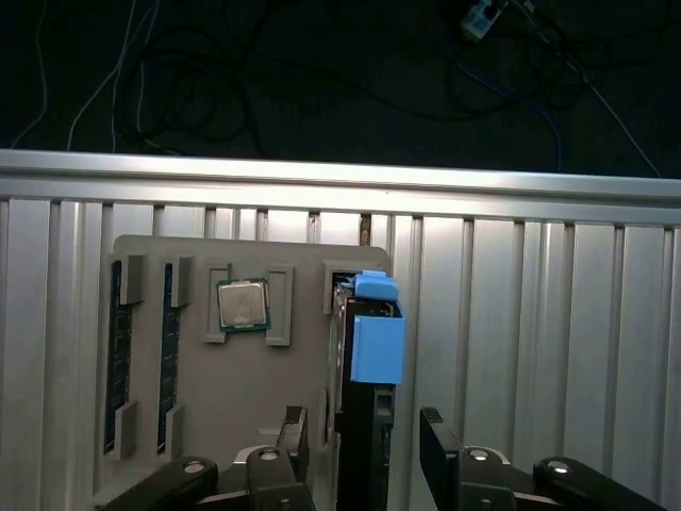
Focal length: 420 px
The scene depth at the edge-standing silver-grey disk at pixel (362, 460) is 17.0 cm.
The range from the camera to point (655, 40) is 117.1 cm.
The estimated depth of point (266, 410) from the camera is 31.8 cm.
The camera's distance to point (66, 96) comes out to 117.9 cm.
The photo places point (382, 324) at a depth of 16.6 cm.
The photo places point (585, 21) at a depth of 116.6 cm.
